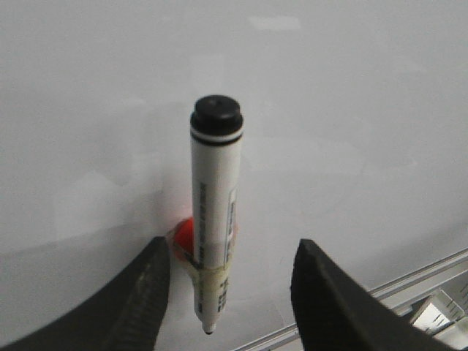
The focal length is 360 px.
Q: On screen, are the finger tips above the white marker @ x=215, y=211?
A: no
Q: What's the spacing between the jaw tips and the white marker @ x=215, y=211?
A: 0.018 metres
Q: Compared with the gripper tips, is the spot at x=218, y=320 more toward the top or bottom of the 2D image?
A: bottom
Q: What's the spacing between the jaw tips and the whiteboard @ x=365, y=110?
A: 0.104 metres
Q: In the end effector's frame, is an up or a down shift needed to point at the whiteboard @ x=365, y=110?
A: up
